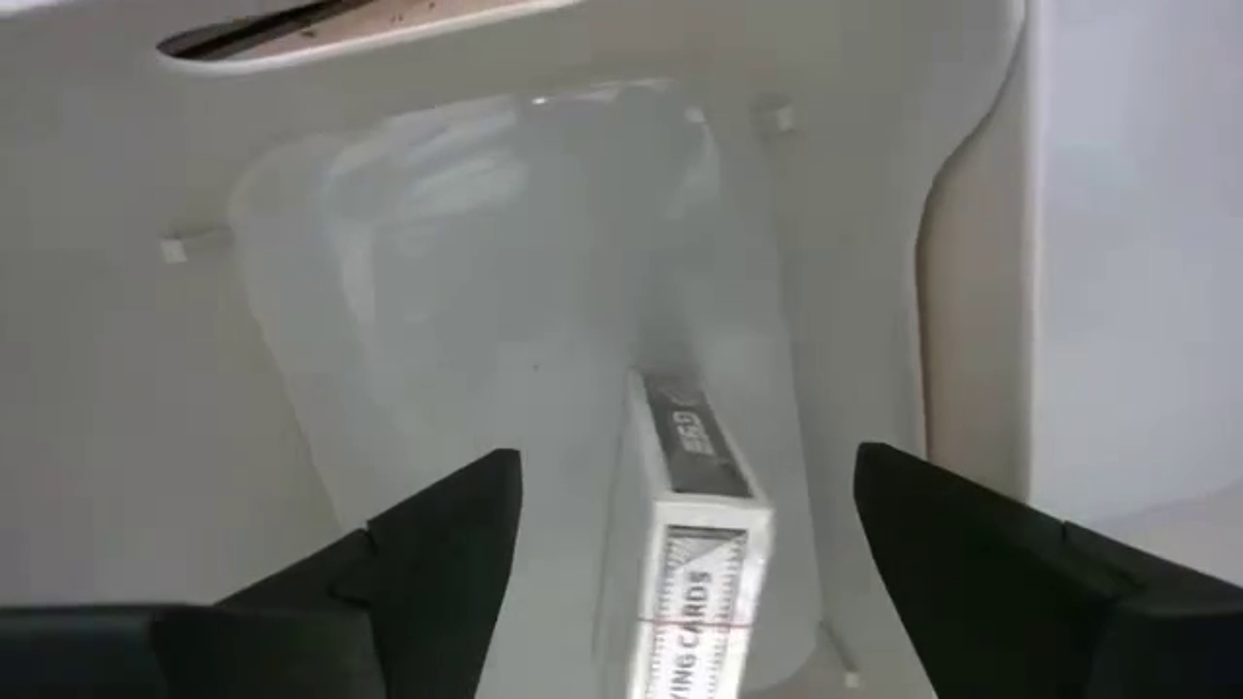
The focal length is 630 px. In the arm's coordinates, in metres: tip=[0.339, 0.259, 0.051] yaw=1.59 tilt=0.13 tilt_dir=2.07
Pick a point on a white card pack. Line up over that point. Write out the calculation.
White card pack: pixel (694, 544)
Where the gripper would land: (684, 465)
Error right in the picture ≈ -0.003 m
Error up in the picture ≈ -0.001 m
Picture right, in the arm's axes = (cos(yaw), sin(yaw)) = (cos(1.59), sin(1.59)) = (-0.019, 1.000)
Picture up, in the arm's axes = (-sin(yaw), cos(yaw)) = (-1.000, -0.019)
Move = error right × picture right + error up × picture up = -0.003 × (-0.019, 1.000) + (-0.001) × (-1.000, -0.019) = (0.001, -0.003) m
Goal = tip + move = (0.339, 0.259) + (0.001, -0.003) = (0.340, 0.256) m
Distance to move = √(0.001² + (-0.003)²) = 0.003 m
Lined up before the move (within 0.02 m)? 0.003 < 0.02, so yes
